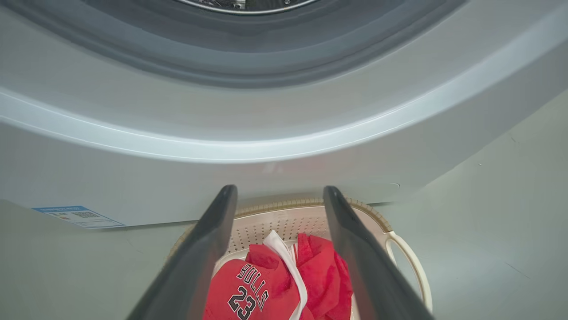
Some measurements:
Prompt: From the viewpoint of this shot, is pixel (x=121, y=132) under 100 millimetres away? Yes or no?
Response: no

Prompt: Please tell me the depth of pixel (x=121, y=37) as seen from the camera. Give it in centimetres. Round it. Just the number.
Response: 13

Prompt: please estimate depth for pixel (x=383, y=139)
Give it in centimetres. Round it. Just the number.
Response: 22

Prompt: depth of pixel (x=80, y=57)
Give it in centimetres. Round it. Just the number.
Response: 14

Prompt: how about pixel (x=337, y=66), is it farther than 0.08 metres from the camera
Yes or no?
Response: yes

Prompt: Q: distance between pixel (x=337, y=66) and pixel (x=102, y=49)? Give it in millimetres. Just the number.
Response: 161

